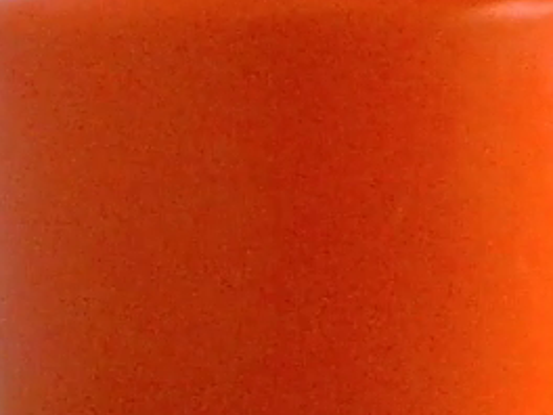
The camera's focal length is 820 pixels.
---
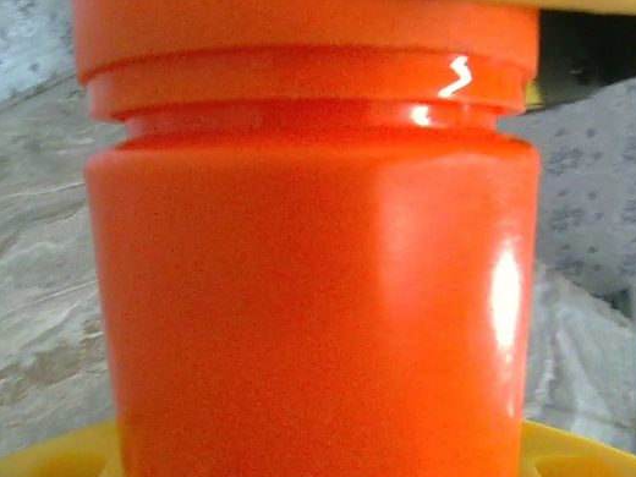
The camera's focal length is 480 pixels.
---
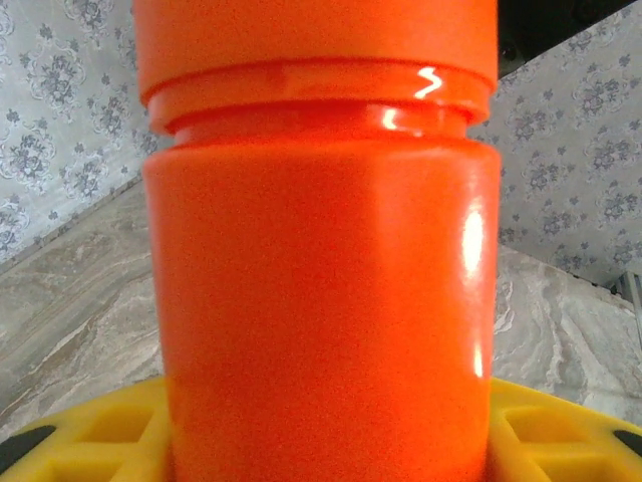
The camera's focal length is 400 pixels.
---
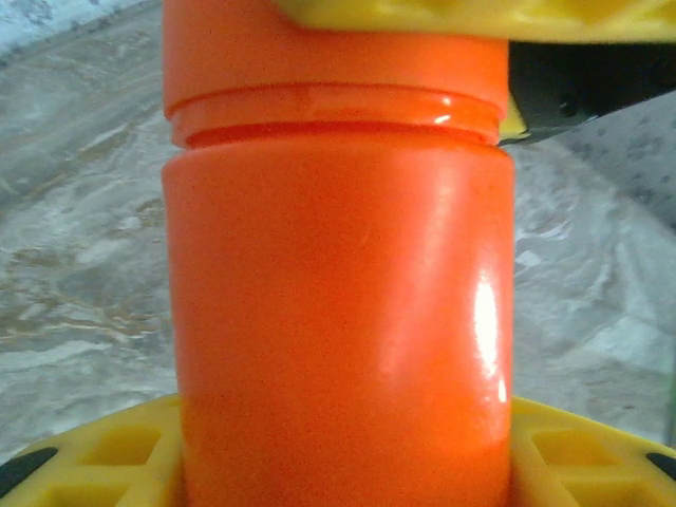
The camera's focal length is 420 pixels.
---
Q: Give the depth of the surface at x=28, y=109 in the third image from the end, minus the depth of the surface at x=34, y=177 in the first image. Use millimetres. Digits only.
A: 424
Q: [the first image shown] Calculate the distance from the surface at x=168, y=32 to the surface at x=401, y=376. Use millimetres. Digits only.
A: 24
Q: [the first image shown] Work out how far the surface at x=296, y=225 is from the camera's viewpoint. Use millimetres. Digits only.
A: 46
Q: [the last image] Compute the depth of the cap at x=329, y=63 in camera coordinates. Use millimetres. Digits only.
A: 47
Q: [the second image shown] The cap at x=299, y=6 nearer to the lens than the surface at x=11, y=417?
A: yes
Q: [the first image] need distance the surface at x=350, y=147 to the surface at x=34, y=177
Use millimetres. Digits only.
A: 20
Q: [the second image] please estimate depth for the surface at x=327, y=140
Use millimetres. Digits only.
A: 45
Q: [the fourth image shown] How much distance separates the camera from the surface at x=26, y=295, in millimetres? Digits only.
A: 294
